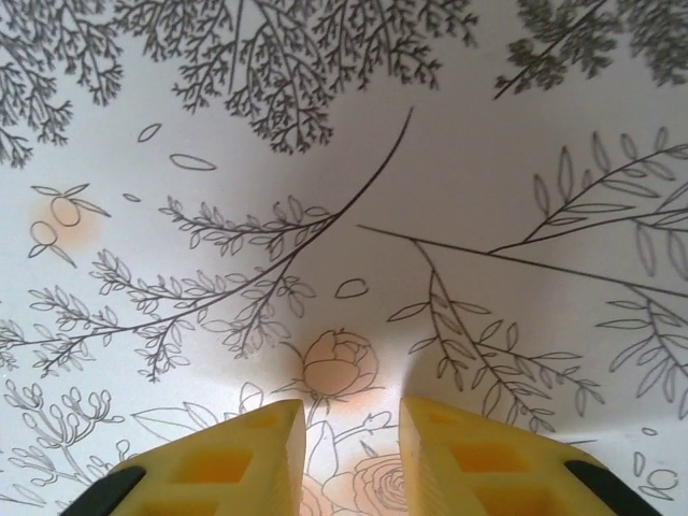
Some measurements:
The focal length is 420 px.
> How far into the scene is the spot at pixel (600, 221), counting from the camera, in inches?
The depth is 2.8 in.
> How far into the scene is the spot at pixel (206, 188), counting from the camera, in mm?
Depth: 81 mm.
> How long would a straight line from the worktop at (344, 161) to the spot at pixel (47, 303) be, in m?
My estimate is 0.081 m.
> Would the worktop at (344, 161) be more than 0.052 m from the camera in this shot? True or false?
True
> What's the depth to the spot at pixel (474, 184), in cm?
Maybe 7.2 cm.
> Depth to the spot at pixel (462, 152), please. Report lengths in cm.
Depth: 7.0 cm.
